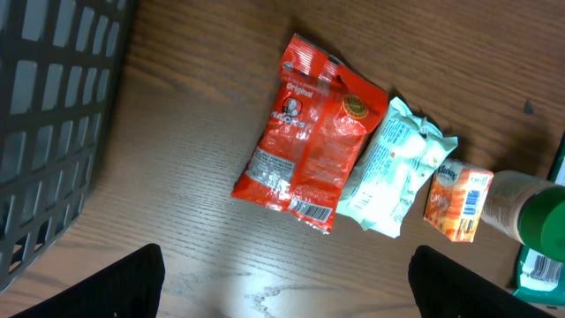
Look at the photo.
> What three-part shift, in the hand's frame, reaches the snack bag seen at 330,105? Reply in plain English.
0.042 m right, 0.002 m up and 0.182 m forward to reach the snack bag seen at 330,105.
> teleop check: sideways distance from claw to the green lid? Reply in plain English.
0.231 m right, more or less.
> Find the depth of the green lid. Reply in plain English.
Maybe 0.253 m.
